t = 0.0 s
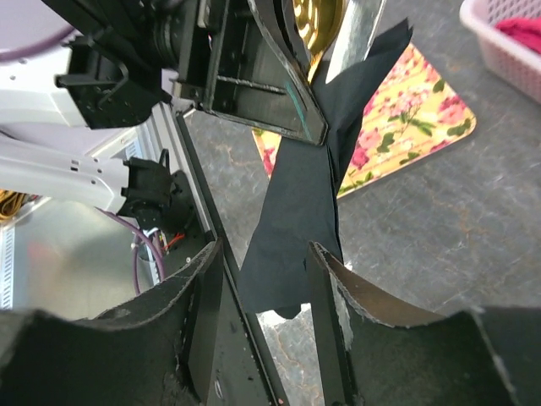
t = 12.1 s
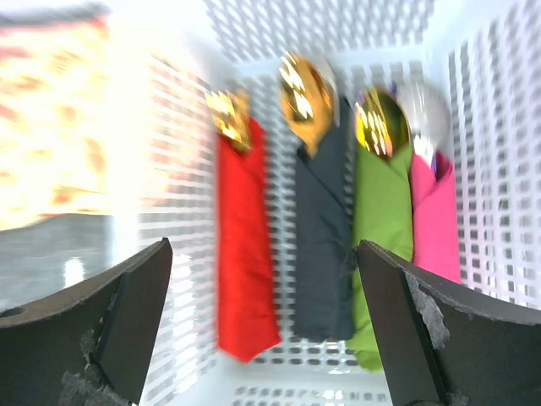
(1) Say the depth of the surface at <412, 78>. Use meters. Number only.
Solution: 0.271
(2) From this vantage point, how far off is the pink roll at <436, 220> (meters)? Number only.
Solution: 0.248
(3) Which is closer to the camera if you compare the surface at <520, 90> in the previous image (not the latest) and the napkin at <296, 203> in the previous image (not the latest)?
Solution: napkin at <296, 203> in the previous image (not the latest)
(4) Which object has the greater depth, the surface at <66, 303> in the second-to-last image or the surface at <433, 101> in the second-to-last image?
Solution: surface at <66, 303> in the second-to-last image
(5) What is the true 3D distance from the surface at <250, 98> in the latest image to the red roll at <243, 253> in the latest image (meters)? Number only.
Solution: 0.136
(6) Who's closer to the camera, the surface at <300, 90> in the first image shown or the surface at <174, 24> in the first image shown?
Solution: surface at <300, 90> in the first image shown
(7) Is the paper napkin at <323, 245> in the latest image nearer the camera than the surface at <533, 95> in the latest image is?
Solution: no
